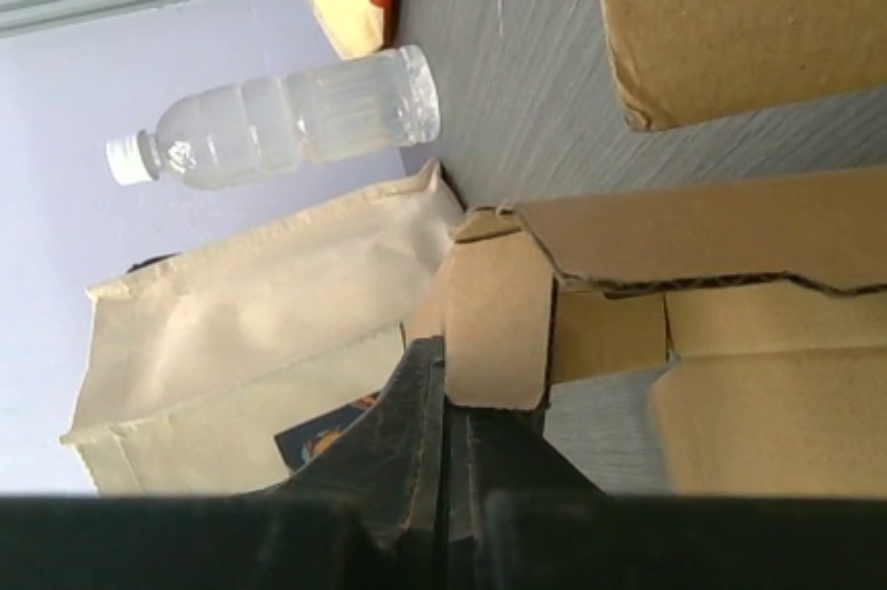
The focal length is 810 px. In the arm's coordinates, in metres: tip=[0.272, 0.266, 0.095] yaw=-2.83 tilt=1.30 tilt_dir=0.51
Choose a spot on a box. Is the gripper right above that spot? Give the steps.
Box: at (773, 384)
Where the gripper would land: (837, 268)
Gap right in the image ~ 0.008 m, after correcting for the viewing angle (in raw pixels, the point is left of the landing spot)
Gap up in the image ~ -0.043 m
Image right, in the arm's axes = (cos(yaw), sin(yaw)) = (cos(-2.83), sin(-2.83)) = (-0.952, -0.307)
Image up, in the arm's axes = (-sin(yaw), cos(yaw)) = (0.307, -0.952)
Move = gap right * image right + gap up * image up = 0.008 * (-0.952, -0.307) + (-0.043) * (0.307, -0.952) = (-0.021, 0.038) m
Target = tip + move = (0.272, 0.266) + (-0.021, 0.038) = (0.251, 0.304) m
Length of the move = sqrt((-0.021)**2 + 0.038**2) = 0.043 m
Lined up (within 0.02 m)? 0.043 >= 0.02, so no
